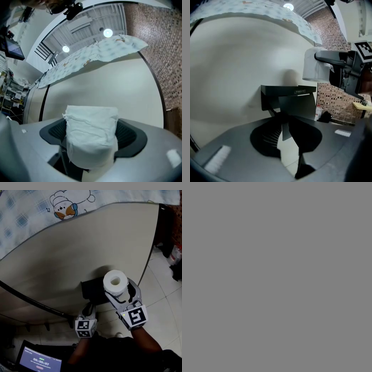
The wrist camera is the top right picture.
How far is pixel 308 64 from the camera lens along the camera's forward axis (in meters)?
0.141

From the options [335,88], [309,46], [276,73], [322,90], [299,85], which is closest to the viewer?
[276,73]

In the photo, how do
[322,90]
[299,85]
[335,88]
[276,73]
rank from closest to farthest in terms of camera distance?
[276,73] → [299,85] → [335,88] → [322,90]

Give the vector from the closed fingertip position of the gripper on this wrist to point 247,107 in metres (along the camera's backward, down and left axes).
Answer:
(-0.053, 0.004, 0.130)

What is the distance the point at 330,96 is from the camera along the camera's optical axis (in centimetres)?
231.2

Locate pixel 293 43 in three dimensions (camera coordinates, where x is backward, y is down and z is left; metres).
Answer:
(-0.236, -0.264, -0.064)

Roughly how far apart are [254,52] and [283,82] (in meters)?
0.162

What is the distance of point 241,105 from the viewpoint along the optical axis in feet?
0.507

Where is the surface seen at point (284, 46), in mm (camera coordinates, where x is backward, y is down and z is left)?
(-213, -215, -14)

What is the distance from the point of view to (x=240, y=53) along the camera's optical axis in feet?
0.459

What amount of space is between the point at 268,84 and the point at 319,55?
18.7 cm

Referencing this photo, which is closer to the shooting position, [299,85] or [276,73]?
[276,73]

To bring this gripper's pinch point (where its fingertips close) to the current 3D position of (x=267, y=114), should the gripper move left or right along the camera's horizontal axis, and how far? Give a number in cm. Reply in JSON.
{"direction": "left", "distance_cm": 6.9}

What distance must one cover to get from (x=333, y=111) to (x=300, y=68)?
348.1cm

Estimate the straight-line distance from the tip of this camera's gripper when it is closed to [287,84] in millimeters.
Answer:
146

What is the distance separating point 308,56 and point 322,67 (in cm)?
5.3

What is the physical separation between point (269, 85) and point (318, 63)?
0.175 meters

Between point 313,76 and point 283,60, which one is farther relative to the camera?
point 283,60

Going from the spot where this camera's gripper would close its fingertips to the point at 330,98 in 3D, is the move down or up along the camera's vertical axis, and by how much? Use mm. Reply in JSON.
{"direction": "down", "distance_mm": 398}

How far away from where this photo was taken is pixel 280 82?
0.216 metres

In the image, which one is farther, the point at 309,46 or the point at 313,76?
the point at 309,46

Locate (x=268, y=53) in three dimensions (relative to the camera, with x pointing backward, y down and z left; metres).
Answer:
(-0.183, -0.148, 0.053)

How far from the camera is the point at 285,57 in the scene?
21.8 centimetres

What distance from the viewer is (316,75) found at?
131 mm

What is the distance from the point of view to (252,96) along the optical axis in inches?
6.67

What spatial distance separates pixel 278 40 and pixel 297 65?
158 mm
